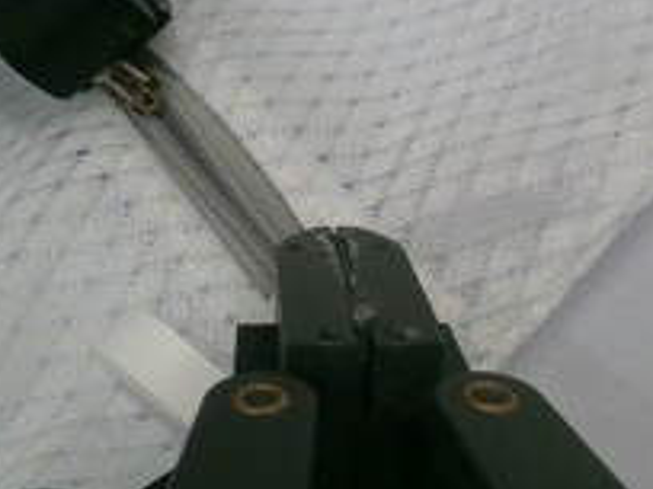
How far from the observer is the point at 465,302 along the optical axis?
0.097 meters

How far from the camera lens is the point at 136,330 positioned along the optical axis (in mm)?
106

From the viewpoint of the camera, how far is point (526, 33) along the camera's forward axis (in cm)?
13.4

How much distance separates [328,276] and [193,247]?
3.6 cm

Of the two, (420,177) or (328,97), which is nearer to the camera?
(420,177)

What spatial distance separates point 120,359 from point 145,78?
0.061m

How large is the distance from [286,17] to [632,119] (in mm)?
69

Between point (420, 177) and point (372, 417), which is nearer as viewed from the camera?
point (372, 417)

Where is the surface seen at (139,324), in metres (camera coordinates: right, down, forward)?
(-0.029, 0.012, 0.106)

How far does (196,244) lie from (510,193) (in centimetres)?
5.2

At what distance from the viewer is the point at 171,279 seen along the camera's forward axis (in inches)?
4.31

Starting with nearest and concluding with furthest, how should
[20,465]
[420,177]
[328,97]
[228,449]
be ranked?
[228,449] → [20,465] → [420,177] → [328,97]

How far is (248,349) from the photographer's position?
0.279ft

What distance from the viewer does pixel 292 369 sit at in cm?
7.4

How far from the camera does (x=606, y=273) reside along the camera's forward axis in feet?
0.365

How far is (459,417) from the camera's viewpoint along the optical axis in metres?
0.066

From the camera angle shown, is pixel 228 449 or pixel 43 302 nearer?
pixel 228 449

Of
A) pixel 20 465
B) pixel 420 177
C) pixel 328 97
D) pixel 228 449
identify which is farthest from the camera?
pixel 328 97

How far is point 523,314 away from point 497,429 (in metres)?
0.038

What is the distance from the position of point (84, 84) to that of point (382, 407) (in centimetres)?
8.4

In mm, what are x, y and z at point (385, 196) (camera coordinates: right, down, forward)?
(9, -7, 109)

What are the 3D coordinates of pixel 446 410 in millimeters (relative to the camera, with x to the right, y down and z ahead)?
(11, 16, 67)

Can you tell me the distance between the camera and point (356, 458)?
0.254ft
